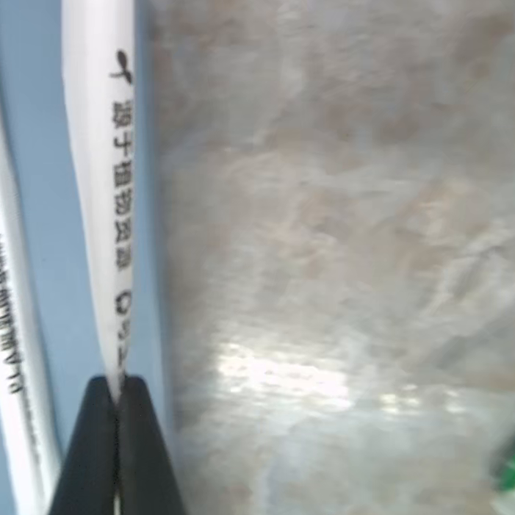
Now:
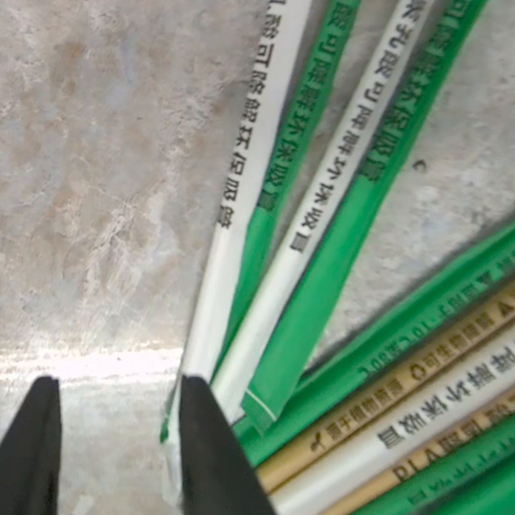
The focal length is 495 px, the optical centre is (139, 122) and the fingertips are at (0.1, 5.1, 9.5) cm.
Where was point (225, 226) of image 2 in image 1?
out of view
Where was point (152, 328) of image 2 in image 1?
[508, 362]
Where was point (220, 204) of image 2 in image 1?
out of view
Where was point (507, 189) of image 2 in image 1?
out of view
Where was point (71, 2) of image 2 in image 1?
out of view
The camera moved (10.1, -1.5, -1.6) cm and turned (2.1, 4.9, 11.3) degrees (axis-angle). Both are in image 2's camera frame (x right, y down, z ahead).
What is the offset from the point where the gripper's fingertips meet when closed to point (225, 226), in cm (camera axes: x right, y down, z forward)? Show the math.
Same point in image 1: out of view, so can't triangulate
Depth ≈ 14.8 cm
Right of the camera ≈ 2.6 cm
Down from the camera ≈ 2.9 cm
From the fingertips = (right, down, depth) - fingertips = (2.6, 2.9, 14.8) - (0.1, 5.1, 9.5) = (2.5, -2.2, 5.3) cm
Is that point where the fingertips would close? no
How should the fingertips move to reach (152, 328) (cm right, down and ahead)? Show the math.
Same point in image 1: (508, 362)
Lens distortion: small
With the camera's turn undone = (508, 362) rotated by (-2.1, -4.9, -11.3) degrees = (490, 299)
Disparity in x = 490 - 152 = 338 px
Pixels from centre = 490 - 139 = 351 px
Depth = (focal length * move right - pixels from centre * move ahead) / disparity = (495 * 10.1 - 351 * (-1.6)) / 338 = (4999.5 - (-561.6)) / 338 = 5561.1 / 338 = 16.5 cm
Right of the camera ≈ 0.4 cm
Down from the camera ≈ 6.4 cm
From the fingertips = (right, down, depth) - fingertips = (0.4, 6.4, 16.5) - (0.1, 5.1, 9.5) = (0.3, 1.3, 7.0) cm
Is that point where the fingertips would close? no
